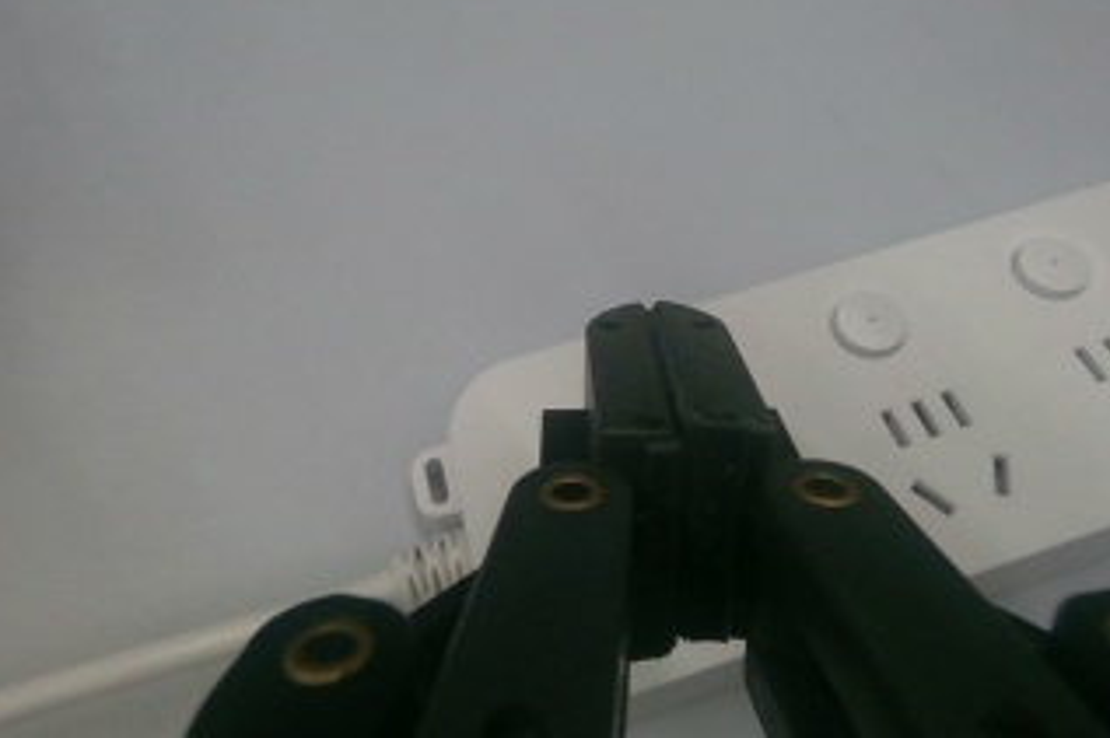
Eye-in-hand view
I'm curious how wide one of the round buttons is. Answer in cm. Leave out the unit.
1.5
